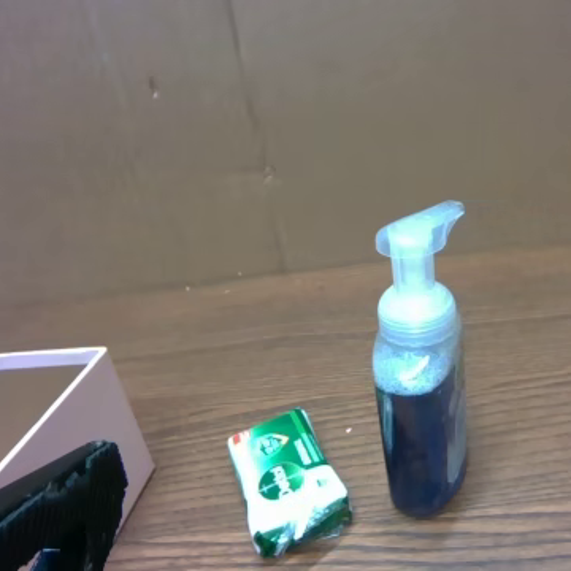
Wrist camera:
Operator: Nudge the small green cardboard packet at <292, 486> a little leftward in the picture: are the bottle at <419, 349> and the small green cardboard packet at <292, 486> then further apart or closer together?
Robot: further apart
Operator: If the small green cardboard packet at <292, 486> is struck on the side facing toward the bottle at <419, 349>, which way does it get knocked from the camera's view, left or right?
Robot: left
Operator: If y increases upward from the bottom of the image, is the y of the small green cardboard packet at <292, 486> minus the y of the bottle at <419, 349> positive or negative?
Robot: negative
